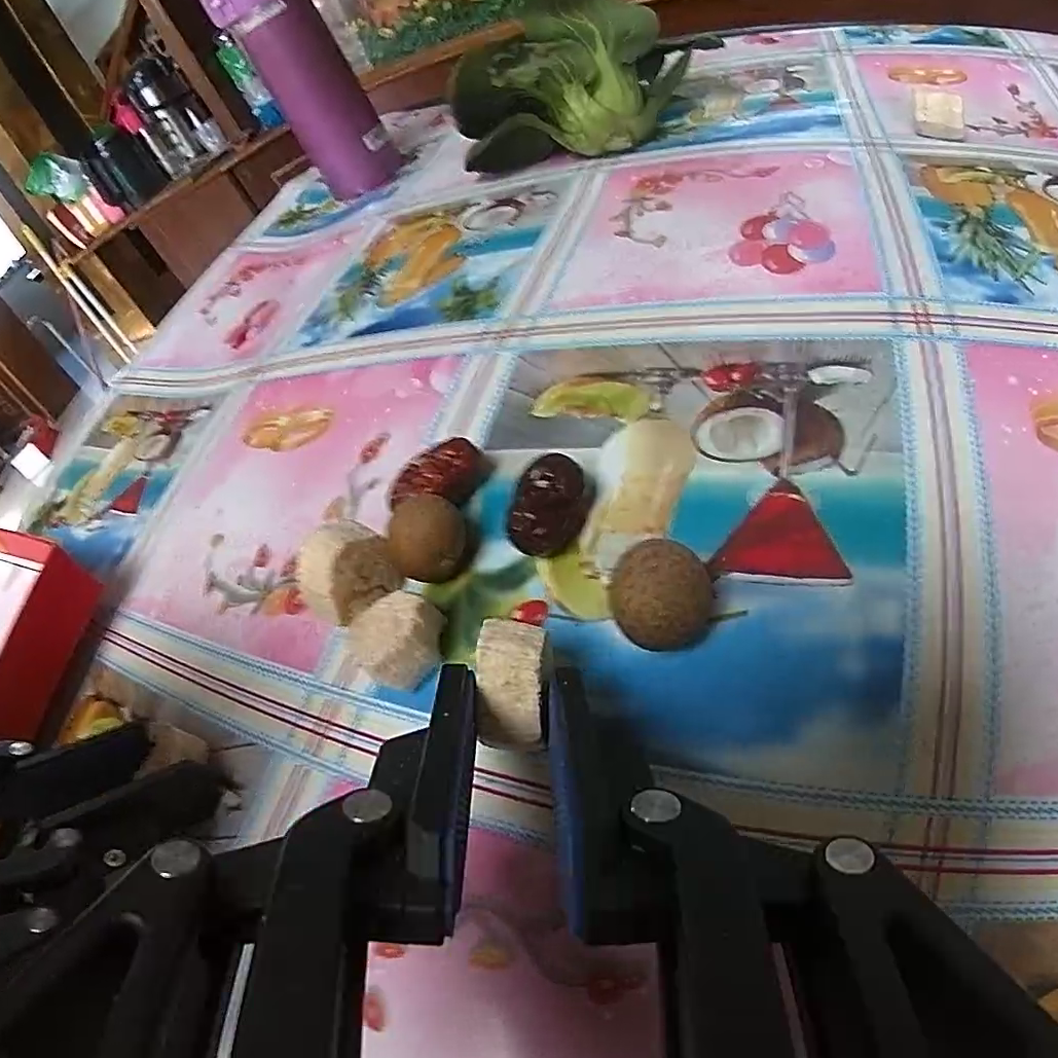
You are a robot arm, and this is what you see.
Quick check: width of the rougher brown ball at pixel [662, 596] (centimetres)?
Roughly 2.2 cm.

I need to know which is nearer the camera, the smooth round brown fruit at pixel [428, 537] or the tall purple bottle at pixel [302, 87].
The smooth round brown fruit.

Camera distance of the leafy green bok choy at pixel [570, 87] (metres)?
Roughly 0.268 m.

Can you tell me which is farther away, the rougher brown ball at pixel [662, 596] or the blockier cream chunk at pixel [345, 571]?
The blockier cream chunk.

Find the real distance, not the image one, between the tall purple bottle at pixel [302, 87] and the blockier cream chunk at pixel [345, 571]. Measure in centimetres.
Roughly 39.3 cm.

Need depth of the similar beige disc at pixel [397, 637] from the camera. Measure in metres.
Roughly 0.144 m.

